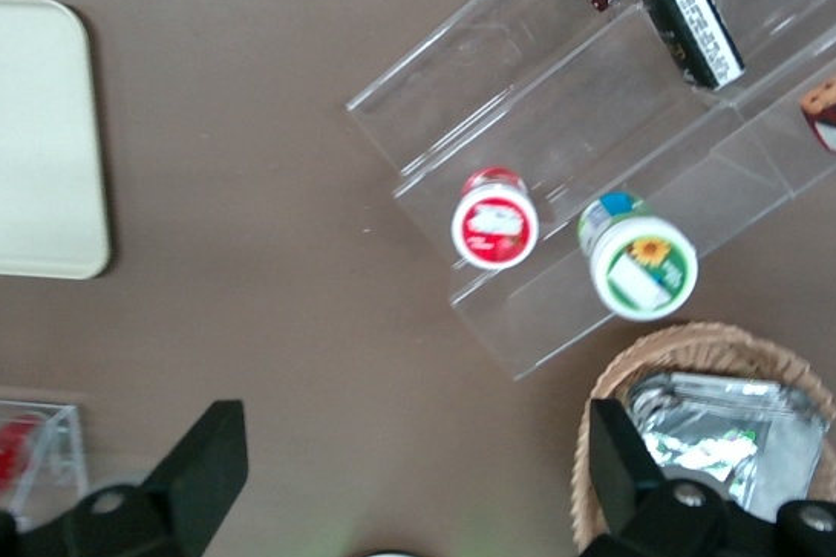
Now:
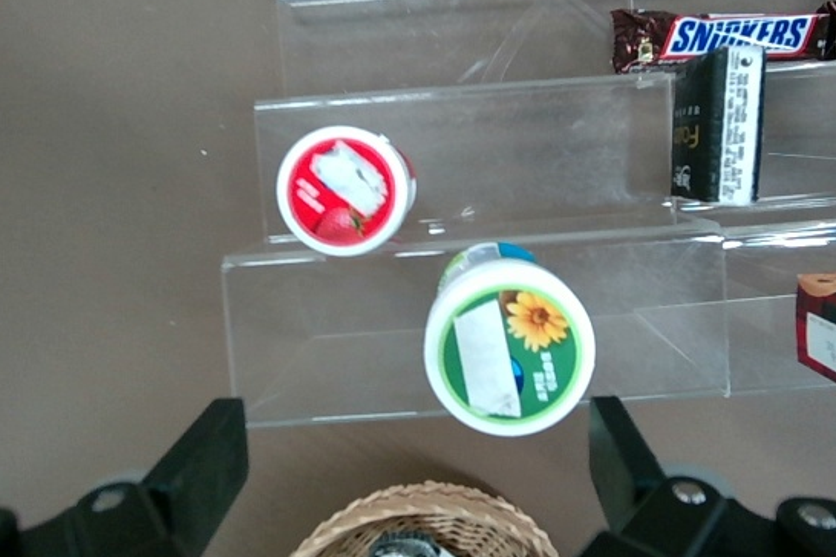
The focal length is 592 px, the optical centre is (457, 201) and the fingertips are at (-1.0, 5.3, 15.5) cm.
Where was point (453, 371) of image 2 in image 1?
[623, 299]
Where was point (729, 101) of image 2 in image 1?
[690, 20]
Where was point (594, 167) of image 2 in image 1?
[627, 95]
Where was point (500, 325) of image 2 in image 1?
[633, 264]
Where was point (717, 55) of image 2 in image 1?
out of view
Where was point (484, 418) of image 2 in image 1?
[652, 311]
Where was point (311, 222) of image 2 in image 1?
[489, 256]
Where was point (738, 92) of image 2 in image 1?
[692, 10]
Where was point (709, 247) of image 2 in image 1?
[729, 114]
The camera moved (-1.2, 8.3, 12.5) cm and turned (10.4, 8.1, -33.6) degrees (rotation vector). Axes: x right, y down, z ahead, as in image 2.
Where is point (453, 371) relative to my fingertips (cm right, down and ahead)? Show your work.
Match in image 1: (623, 299)
Lens distortion: small
Without the rotation = (623, 299) rotated by (-10.4, -8.1, 33.6) degrees = (432, 461)
Shift in y = 461 - 371 = 90 px
Pixels from centre = 461 - 201 = 260 px
Depth = (focal length · move down - pixels from centre · move ahead) / shift = (592 · 8.3 - 260 · 12.5) / 90 = (4913.6 - 3250) / 90 = 1663.6 / 90 = 18.5 cm
Right of the camera = (x - centre x) · depth / focal length = (453 - 457) · 18.5 / 592 = -0.1 cm
Down from the camera = (y - centre y) · depth / focal length = (371 - 201) · 18.5 / 592 = 5.3 cm
From the fingertips = (right, down, depth) - fingertips = (-0.1, 5.3, 18.5) - (-1.0, 5.3, 15.5) = (0.9, 0.0, 3.0) cm
Between the fingers? no
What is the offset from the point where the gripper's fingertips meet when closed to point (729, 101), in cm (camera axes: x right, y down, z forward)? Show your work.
Match in image 1: (690, 20)
Lens distortion: small
Without the rotation = (690, 20) rotated by (-10.4, -8.1, 33.6) degrees = (625, 257)
Shift in y = 257 - 101 = 156 px
Pixels from centre = 257 - 201 = 56 px
Depth = (focal length · move down - pixels from centre · move ahead) / shift = (592 · 8.3 - 56 · 12.5) / 156 = (4913.6 - 700) / 156 = 4213.6 / 156 = 27.0 cm
Right of the camera = (x - centre x) · depth / focal length = (729 - 457) · 27.0 / 592 = 12.4 cm
Down from the camera = (y - centre y) · depth / focal length = (101 - 201) · 27.0 / 592 = -4.6 cm
From the fingertips = (right, down, depth) - fingertips = (12.4, -4.6, 27.0) - (-1.0, 5.3, 15.5) = (13.4, -9.9, 11.5) cm
Between the fingers? no
